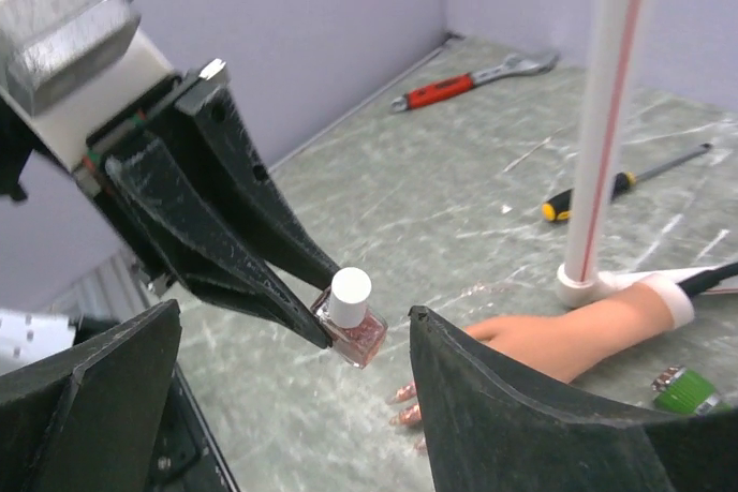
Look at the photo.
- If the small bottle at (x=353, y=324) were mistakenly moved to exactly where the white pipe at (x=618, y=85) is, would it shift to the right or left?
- Right.
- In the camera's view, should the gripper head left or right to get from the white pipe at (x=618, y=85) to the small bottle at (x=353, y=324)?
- Left.
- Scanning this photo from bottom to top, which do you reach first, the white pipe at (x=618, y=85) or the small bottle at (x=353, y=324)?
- The small bottle.
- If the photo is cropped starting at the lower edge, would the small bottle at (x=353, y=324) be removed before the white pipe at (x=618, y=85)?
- Yes.
